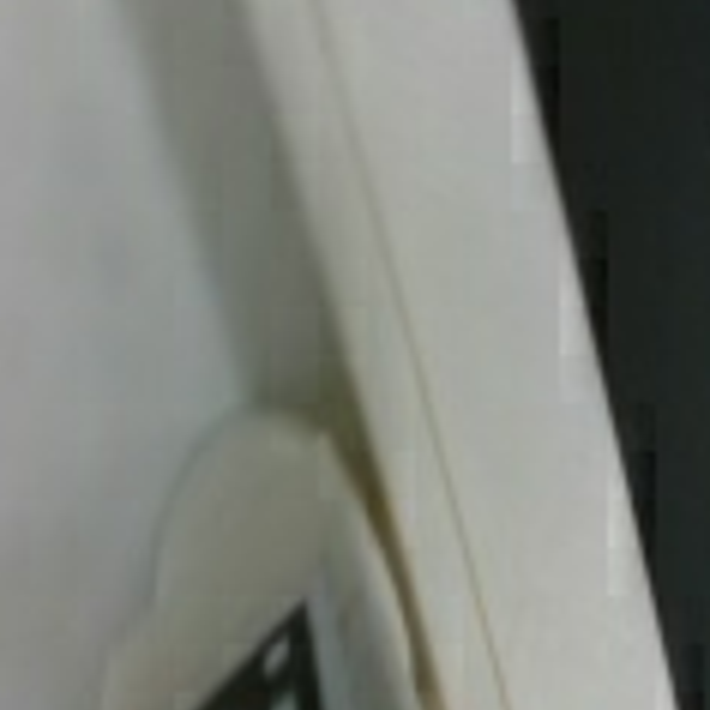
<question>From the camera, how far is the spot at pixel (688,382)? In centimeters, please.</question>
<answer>15.3 cm</answer>
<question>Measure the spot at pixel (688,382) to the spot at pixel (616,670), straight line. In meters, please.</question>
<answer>0.040 m</answer>
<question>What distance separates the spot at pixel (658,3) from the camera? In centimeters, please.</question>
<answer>14.5 cm</answer>
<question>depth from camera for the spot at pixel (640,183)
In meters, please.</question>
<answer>0.148 m</answer>
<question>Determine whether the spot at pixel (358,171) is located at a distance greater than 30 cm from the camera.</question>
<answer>no</answer>
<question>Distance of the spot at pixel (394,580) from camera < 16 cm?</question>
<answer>yes</answer>
